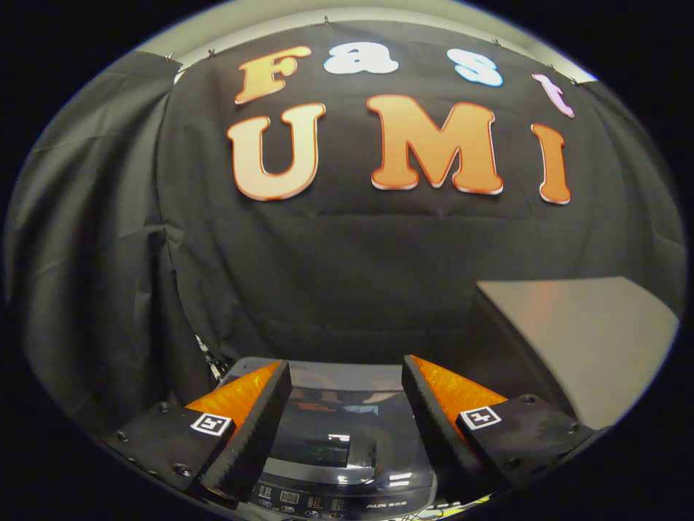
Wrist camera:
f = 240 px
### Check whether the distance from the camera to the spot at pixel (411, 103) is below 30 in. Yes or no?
Yes

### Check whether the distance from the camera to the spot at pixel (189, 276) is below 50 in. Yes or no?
Yes

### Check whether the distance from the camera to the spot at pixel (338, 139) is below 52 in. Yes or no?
Yes

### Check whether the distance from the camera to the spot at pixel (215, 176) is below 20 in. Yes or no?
No

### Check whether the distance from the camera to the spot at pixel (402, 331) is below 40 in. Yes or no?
Yes

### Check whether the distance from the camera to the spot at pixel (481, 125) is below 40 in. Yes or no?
Yes

